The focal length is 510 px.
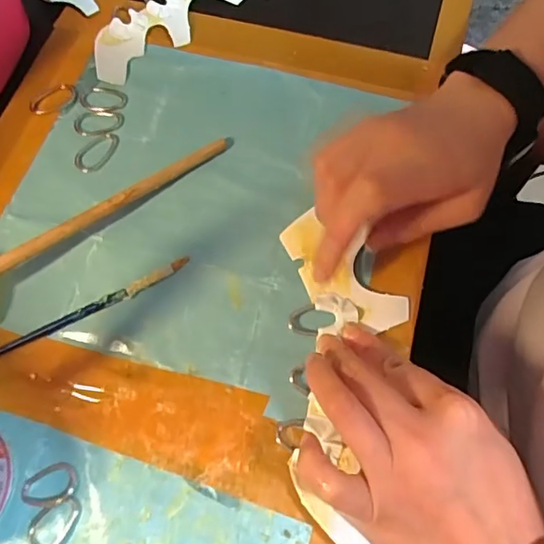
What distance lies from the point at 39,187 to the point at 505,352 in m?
0.35

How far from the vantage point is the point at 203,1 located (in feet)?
1.31

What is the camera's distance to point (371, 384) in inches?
10.26

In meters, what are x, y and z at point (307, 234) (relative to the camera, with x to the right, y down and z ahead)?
(0.022, -0.026, 0.329)

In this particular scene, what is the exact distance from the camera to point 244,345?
0.32 metres

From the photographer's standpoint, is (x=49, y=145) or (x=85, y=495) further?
(x=49, y=145)

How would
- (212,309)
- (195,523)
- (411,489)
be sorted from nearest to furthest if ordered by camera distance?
(411,489) < (195,523) < (212,309)

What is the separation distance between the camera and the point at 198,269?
33.0cm

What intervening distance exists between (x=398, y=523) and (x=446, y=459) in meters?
0.04

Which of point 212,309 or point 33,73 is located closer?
point 212,309

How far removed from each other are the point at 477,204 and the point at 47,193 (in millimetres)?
276

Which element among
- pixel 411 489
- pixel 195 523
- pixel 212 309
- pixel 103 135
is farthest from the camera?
pixel 103 135

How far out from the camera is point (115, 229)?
33.7 centimetres

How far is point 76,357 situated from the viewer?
31.6cm

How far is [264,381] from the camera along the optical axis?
12.30 inches

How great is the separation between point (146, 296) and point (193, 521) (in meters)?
0.13

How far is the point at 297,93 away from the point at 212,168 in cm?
8.9

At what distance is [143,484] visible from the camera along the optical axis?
29.6cm

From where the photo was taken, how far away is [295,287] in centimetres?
32.7

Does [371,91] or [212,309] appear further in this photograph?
[371,91]

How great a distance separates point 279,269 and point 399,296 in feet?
0.25

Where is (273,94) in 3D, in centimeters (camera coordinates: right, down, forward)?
(0.1, -13.5, 37.4)

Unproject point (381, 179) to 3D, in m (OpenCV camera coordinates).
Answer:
(0.052, -0.045, 0.241)
